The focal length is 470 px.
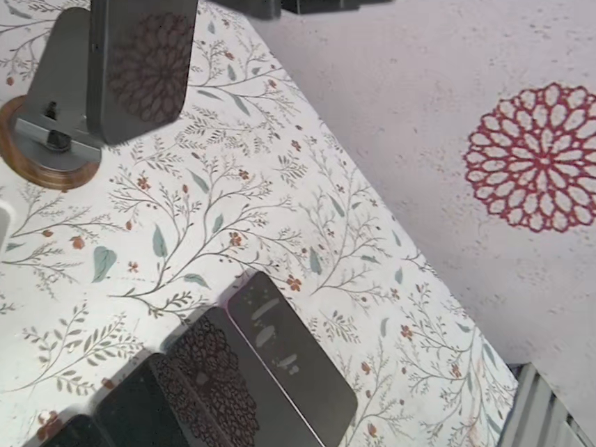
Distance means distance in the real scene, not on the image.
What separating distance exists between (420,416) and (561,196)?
325 mm

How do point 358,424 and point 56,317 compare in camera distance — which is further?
point 358,424

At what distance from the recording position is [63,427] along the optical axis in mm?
266

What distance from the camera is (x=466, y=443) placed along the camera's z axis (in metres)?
0.553

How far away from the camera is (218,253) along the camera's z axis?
44.1cm

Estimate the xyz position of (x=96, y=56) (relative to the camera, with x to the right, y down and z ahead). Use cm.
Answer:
(-6.8, -5.3, 14.6)

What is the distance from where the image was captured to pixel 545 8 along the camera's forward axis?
0.630m

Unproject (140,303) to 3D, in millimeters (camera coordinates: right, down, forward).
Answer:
(-128, 60, 356)

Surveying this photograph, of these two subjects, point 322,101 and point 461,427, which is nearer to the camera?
point 461,427

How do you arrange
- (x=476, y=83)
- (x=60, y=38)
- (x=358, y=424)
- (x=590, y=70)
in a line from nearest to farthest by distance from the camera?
(x=60, y=38) < (x=358, y=424) < (x=590, y=70) < (x=476, y=83)

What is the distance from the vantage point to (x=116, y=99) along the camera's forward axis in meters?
0.160

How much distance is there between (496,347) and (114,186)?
0.601 meters

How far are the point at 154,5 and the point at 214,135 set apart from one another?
1.203ft

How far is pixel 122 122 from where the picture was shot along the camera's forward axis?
0.168 m

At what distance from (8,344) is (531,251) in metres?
0.649

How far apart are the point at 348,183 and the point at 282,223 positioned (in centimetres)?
17.1

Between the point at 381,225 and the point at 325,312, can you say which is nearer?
the point at 325,312

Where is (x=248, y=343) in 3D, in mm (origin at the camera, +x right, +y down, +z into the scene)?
(-46, 95, 401)

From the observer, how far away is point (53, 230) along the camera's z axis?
330 millimetres

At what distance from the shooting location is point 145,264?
37.7 cm

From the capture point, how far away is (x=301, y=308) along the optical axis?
48.5 cm

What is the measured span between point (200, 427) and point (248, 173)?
0.279 metres

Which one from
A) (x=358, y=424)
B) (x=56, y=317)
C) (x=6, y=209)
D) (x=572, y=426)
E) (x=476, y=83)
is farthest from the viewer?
(x=572, y=426)
